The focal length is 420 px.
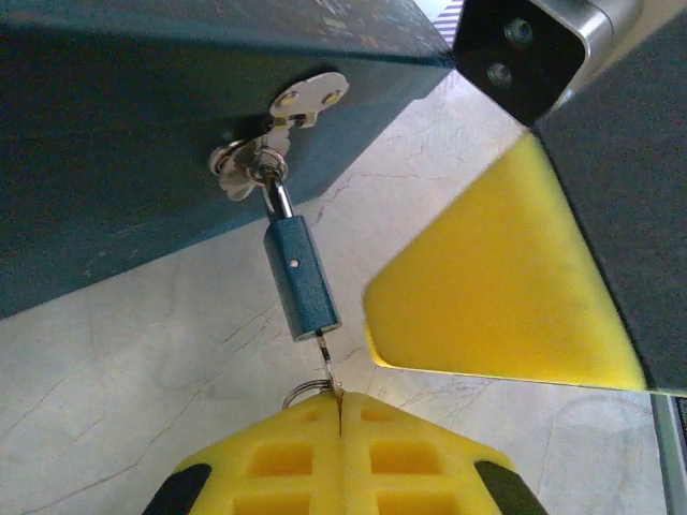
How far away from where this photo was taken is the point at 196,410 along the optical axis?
0.10 meters

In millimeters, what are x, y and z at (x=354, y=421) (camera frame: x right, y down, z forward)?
(3, 30, 77)

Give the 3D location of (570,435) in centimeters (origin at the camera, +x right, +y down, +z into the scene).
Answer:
(11.7, 8.9, 21.0)

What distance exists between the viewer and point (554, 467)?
186 mm

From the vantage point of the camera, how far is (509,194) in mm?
56

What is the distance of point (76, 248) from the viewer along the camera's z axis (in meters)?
0.08

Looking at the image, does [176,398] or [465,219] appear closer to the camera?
[465,219]

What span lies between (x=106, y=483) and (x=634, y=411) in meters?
0.32

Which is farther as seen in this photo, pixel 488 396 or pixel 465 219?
pixel 488 396

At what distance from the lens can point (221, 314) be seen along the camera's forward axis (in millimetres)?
122

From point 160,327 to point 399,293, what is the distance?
6.9 centimetres

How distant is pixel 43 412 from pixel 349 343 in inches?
3.53

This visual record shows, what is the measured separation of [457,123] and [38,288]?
0.35m

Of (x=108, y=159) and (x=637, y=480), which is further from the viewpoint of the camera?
(x=637, y=480)

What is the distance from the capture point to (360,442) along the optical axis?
70 millimetres

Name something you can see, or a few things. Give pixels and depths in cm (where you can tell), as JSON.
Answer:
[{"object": "key", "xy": [325, 354]}, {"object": "padlock", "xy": [298, 276], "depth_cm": 8.6}, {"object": "metal hasp", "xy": [305, 97], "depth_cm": 8.3}]

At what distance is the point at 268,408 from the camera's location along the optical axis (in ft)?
0.38

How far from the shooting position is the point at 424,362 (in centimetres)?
6.7
